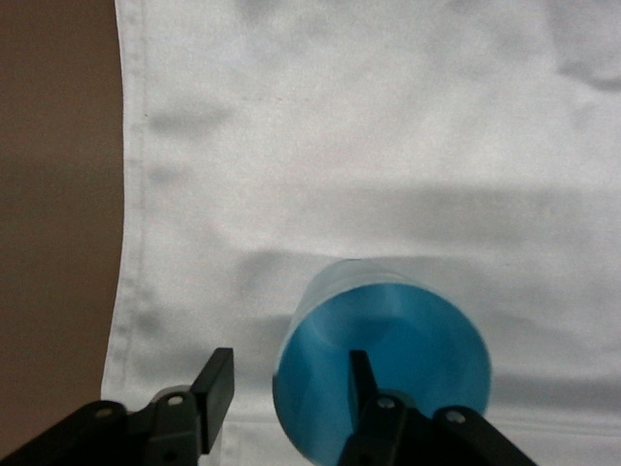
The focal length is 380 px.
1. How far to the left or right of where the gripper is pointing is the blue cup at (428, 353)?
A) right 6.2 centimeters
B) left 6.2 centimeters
A)
